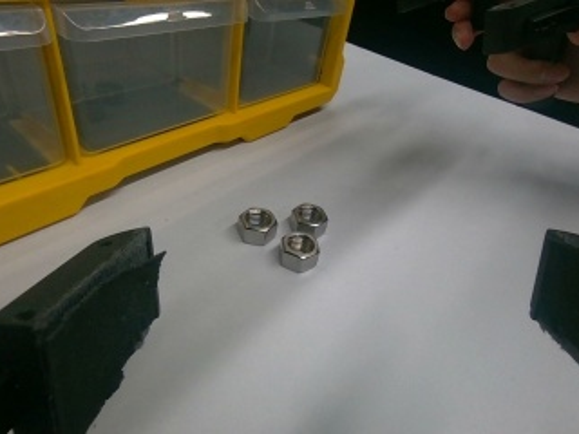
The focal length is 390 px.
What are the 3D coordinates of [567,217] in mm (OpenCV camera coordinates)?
(234, 1, 316)

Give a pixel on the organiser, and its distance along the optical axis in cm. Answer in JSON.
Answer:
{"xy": [62, 170], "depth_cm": 21.8}

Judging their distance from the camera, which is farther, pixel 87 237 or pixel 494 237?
pixel 494 237

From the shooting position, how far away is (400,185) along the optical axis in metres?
0.31

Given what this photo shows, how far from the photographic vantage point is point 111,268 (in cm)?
7.3

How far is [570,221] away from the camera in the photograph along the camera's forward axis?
0.31m

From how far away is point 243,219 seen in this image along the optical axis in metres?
0.23

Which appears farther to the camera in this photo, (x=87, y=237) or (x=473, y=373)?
(x=87, y=237)

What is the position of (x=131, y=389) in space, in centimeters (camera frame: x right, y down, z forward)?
(-6.3, 6.9, 16.0)

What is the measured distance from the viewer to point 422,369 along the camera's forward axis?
188 mm

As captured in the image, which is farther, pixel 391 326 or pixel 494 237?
pixel 494 237

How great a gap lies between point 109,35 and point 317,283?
0.16m

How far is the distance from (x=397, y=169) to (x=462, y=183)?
0.192 ft

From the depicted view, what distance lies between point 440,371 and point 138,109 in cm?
22.4

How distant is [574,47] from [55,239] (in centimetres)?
35.9

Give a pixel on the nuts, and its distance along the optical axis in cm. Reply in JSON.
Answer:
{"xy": [301, 255], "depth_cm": 21.6}

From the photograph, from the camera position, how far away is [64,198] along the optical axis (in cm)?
21.7

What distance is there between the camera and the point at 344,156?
0.33m

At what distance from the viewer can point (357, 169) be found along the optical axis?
0.32 metres
